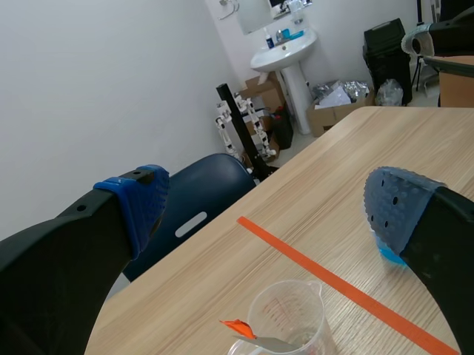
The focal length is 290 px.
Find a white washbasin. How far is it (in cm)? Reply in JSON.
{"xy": [267, 61], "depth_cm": 221.2}
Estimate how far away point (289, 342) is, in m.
0.390
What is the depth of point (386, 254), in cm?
41.3
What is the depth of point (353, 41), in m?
2.245
